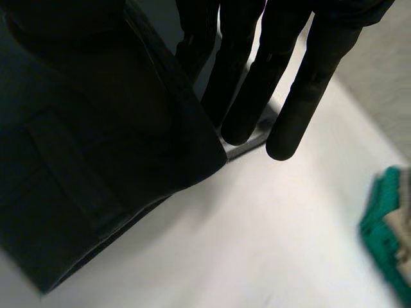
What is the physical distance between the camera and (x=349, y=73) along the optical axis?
616 millimetres

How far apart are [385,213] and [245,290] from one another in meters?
0.213

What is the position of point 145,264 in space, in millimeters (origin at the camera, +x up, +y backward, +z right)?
(-71, -159, -36)

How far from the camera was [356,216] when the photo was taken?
1.080ft

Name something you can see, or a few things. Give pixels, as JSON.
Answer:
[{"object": "garment", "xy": [84, 161]}]

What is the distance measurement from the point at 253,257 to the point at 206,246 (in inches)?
1.81

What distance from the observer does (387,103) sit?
590 mm

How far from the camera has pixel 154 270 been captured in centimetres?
16.0

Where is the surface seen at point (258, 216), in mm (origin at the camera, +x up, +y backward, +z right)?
(-59, -233, 51)

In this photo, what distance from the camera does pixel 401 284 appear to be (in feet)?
0.907

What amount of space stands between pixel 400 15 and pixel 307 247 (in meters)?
0.561

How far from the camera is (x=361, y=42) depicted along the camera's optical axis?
57.7 cm

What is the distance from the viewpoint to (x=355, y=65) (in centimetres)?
60.2

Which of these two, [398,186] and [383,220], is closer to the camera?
[383,220]

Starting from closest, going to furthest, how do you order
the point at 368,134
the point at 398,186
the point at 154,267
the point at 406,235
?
the point at 154,267 < the point at 406,235 < the point at 398,186 < the point at 368,134

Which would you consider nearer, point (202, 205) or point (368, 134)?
point (202, 205)

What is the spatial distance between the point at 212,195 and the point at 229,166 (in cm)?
4.2

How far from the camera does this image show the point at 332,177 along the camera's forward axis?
1.145 feet
